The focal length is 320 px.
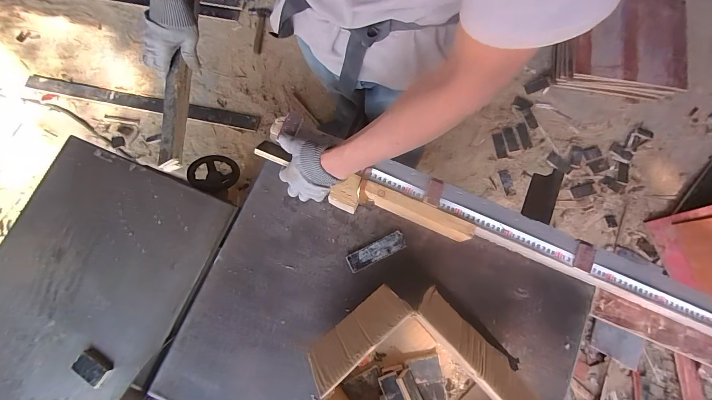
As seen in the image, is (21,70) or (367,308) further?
(21,70)

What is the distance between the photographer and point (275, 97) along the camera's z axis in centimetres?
147.4

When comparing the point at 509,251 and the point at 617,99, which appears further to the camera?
the point at 617,99

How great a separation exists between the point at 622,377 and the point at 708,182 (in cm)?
93.9

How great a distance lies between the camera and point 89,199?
623 mm

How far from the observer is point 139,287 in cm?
59.7

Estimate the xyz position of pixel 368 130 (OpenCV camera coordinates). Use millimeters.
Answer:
(17, -95, 432)

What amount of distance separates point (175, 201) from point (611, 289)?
856 millimetres

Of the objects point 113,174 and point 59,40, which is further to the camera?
point 59,40

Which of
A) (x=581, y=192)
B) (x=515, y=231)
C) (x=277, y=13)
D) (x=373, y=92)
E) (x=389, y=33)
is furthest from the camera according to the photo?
(x=581, y=192)

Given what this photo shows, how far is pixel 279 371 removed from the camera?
57.7cm

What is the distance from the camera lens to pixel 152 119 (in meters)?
1.457

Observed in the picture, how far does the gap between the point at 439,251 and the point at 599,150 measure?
1303 millimetres

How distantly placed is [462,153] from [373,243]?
97.4 cm

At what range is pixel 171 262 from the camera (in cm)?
61.0

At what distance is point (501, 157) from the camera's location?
1.443m

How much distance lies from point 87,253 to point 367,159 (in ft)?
1.903

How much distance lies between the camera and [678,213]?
1389 millimetres

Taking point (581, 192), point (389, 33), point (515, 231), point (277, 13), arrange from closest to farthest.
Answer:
point (389, 33) < point (277, 13) < point (515, 231) < point (581, 192)

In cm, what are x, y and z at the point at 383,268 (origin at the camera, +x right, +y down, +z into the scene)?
(5.4, 13.4, 61.7)

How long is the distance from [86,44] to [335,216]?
1703mm

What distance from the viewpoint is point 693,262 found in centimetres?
130.7

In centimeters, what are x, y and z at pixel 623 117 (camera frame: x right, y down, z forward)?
(124.2, -38.4, 147.3)
